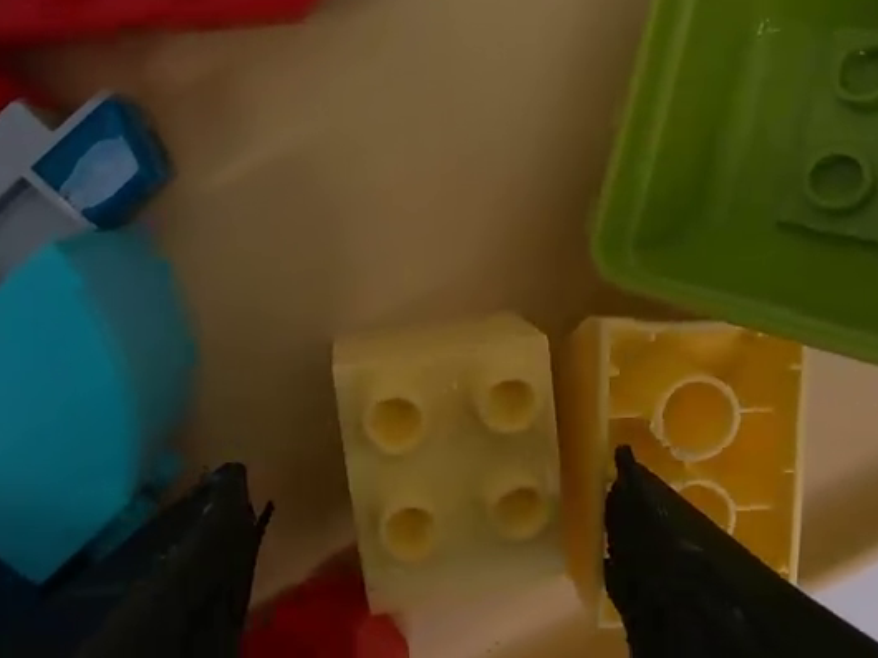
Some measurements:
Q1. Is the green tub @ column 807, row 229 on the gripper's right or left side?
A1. Right.

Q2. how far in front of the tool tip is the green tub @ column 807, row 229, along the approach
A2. 2.6cm.

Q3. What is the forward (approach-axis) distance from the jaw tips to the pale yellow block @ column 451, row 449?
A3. 0.6cm.

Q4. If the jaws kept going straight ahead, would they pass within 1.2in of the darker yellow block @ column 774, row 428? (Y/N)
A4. N.

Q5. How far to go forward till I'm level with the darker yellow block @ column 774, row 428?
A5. 1.1cm.

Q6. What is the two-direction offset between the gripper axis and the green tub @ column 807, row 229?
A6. Right by 6.2cm / up by 3.2cm.

